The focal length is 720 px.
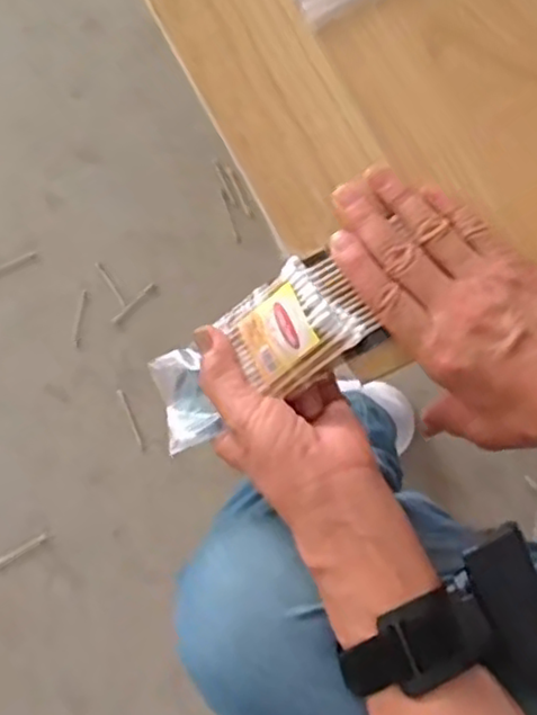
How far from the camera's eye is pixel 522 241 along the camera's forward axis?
0.39 meters

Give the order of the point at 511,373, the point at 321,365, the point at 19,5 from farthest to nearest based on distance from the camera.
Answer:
the point at 19,5
the point at 321,365
the point at 511,373

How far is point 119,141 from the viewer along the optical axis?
0.99 meters

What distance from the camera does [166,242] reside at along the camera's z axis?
0.97 metres

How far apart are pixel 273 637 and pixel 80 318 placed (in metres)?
0.66

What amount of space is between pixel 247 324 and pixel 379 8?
208 mm

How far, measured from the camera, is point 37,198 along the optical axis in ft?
3.29

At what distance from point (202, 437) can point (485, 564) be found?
172 millimetres

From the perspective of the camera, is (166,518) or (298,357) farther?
(166,518)

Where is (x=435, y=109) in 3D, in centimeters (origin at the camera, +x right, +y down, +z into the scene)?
(9.9, -14.7, 40.5)

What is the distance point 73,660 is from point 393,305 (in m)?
0.75

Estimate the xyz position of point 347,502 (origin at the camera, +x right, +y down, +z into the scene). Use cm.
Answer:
(4.1, 7.1, 37.1)

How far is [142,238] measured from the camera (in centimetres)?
97.5

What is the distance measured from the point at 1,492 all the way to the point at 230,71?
2.323 feet

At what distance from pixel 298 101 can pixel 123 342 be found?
0.59 meters

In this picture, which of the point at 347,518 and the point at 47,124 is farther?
the point at 47,124

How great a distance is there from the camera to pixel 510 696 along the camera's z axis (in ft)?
1.14

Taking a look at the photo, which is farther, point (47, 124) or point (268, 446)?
point (47, 124)

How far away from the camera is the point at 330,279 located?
401 millimetres

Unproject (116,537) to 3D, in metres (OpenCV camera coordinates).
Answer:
(-0.185, 0.219, 0.957)

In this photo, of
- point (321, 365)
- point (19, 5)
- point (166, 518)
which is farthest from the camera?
point (19, 5)

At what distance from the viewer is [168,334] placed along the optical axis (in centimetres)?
94.9

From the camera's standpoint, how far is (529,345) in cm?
35.0
